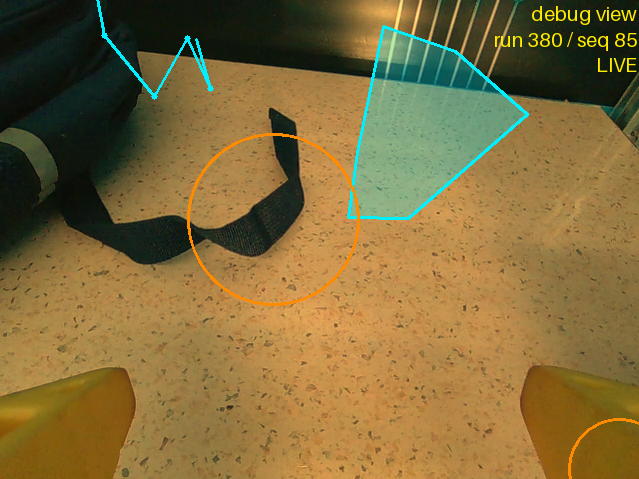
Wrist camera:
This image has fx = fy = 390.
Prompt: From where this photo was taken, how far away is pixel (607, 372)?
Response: about 19.3 centimeters

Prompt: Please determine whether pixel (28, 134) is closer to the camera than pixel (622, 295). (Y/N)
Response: Y

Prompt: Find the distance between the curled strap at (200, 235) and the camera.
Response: about 20.1 centimeters

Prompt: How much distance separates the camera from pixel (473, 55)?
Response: about 41.2 centimeters

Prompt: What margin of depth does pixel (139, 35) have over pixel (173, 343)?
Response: about 23.5 centimeters

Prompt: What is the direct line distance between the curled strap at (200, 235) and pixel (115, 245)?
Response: about 5.1 centimeters

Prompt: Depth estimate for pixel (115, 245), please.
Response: about 21.1 centimeters

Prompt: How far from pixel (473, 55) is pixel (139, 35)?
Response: about 36.0 centimeters

